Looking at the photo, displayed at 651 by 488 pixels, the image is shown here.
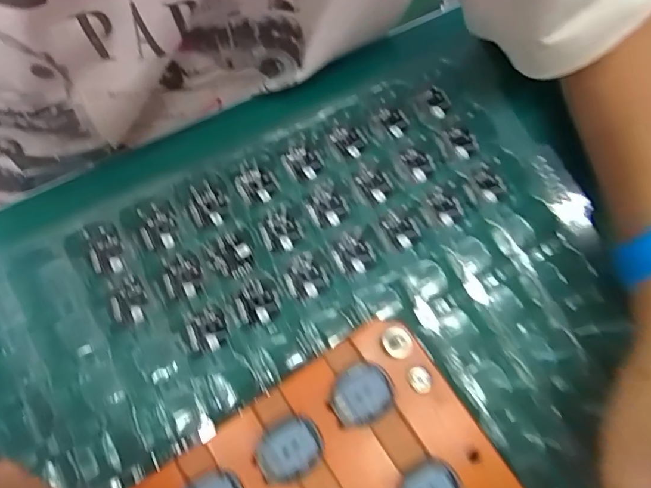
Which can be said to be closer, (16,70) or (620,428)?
(16,70)

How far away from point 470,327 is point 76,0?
0.806 ft

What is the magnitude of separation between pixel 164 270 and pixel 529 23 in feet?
0.758

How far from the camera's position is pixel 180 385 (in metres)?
0.249

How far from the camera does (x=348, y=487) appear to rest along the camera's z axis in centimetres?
20.4

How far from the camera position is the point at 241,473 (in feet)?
0.669

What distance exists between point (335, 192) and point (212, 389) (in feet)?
0.442

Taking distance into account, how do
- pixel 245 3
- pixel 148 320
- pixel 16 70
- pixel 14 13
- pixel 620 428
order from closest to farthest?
1. pixel 14 13
2. pixel 16 70
3. pixel 620 428
4. pixel 245 3
5. pixel 148 320

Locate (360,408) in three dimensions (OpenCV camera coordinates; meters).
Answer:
(0.017, 0.077, 0.211)

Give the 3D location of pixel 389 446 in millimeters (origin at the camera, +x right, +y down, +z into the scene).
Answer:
(30, 94, 210)

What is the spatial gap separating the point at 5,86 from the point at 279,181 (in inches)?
5.53

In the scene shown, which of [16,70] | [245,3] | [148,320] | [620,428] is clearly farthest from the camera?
[148,320]

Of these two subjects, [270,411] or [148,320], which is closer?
[270,411]

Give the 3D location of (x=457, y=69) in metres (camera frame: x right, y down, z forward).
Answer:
(0.084, -0.110, 0.287)

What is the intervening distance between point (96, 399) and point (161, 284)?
0.229 feet

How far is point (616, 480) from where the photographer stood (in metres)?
0.202

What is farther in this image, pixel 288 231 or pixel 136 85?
pixel 288 231

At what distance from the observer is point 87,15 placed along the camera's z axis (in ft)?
0.565

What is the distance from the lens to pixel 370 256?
0.271 meters

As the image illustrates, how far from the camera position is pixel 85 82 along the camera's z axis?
201 millimetres

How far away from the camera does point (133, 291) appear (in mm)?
259

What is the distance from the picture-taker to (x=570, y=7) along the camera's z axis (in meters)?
0.206
